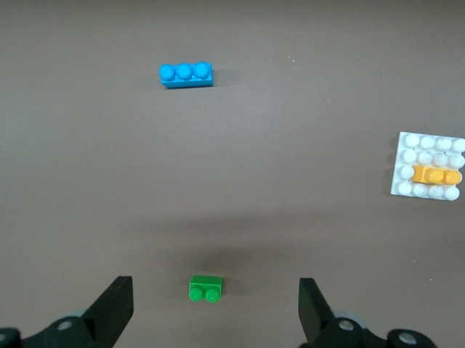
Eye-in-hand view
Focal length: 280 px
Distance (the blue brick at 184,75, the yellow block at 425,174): 19.1 in
